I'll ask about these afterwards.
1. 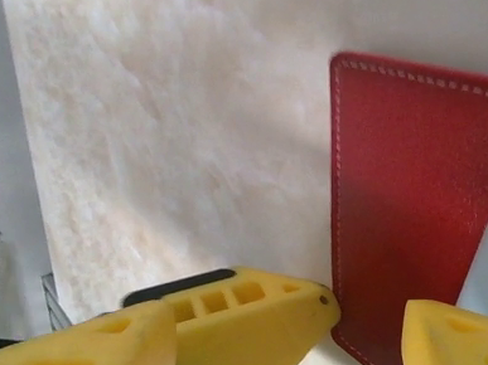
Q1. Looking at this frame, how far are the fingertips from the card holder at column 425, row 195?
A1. 0.056 metres

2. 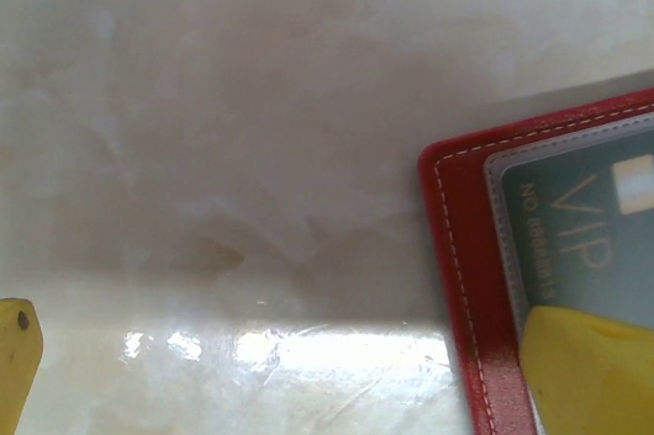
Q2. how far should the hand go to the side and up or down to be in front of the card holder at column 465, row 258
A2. Right: 0.039 metres and up: 0.007 metres

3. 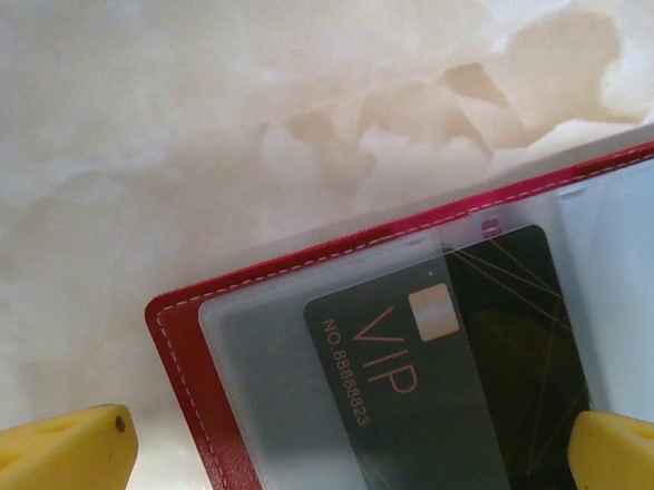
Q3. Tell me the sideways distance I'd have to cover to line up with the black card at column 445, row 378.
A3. Right: 0.020 metres

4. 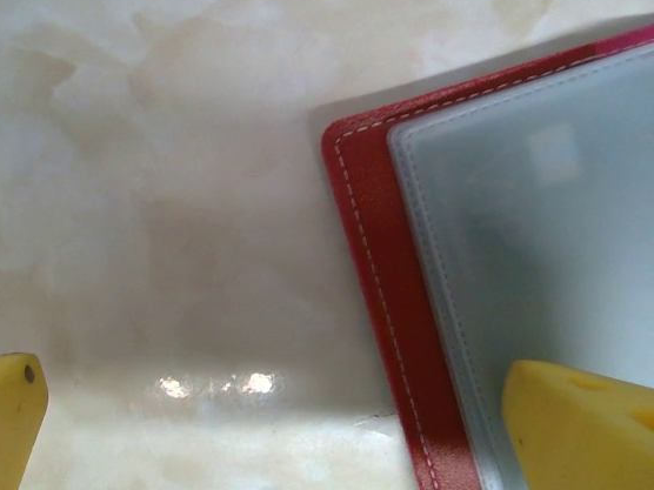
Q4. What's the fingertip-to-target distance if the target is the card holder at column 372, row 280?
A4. 0.030 metres

